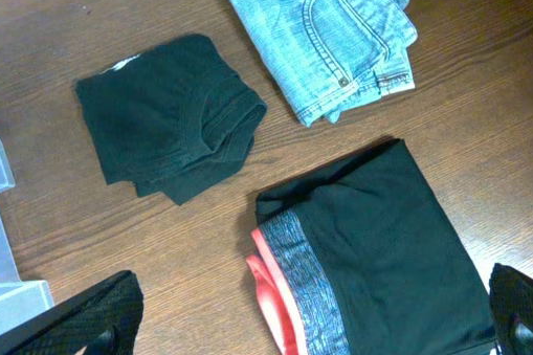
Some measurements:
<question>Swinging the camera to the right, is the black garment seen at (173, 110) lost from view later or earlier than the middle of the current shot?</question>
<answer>earlier</answer>
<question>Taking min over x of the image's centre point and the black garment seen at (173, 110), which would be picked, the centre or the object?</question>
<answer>the object</answer>
